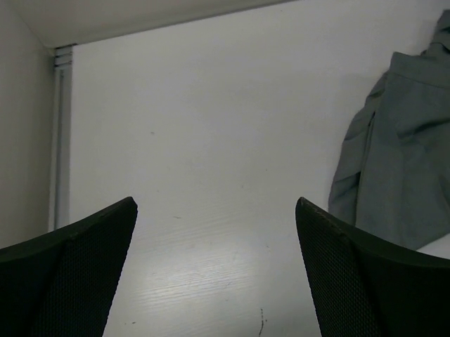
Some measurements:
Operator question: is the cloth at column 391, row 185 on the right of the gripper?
Yes.
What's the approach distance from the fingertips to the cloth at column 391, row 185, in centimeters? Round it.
16 centimeters.
